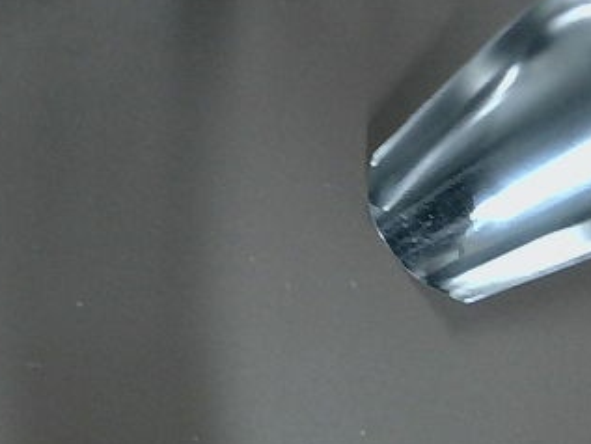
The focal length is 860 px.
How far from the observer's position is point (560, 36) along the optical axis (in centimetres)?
32.6

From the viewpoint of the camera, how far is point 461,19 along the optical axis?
1.163 feet

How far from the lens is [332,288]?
35.9 cm

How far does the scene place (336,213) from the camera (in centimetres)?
35.8

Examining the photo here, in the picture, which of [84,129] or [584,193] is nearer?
[584,193]

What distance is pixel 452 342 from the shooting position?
35.8 centimetres

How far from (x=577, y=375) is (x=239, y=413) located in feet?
0.466

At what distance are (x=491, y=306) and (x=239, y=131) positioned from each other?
0.127 metres

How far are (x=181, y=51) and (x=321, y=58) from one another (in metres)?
0.058

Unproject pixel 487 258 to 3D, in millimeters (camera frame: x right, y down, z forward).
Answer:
(76, 14, 340)

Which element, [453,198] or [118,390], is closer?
[453,198]

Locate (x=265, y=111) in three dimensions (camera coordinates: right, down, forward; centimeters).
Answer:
(-1.2, -4.6, 35.7)

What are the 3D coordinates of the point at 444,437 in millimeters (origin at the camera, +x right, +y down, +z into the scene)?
(63, 91, 359)

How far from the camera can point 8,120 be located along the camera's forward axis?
360 millimetres

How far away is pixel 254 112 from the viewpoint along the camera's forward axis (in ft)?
1.173

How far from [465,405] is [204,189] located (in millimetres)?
142

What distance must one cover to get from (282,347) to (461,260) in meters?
0.083

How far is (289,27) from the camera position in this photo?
0.356 meters

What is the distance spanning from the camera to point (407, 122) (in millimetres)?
338

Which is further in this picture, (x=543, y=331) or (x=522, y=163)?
(x=543, y=331)

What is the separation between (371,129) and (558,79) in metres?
0.076
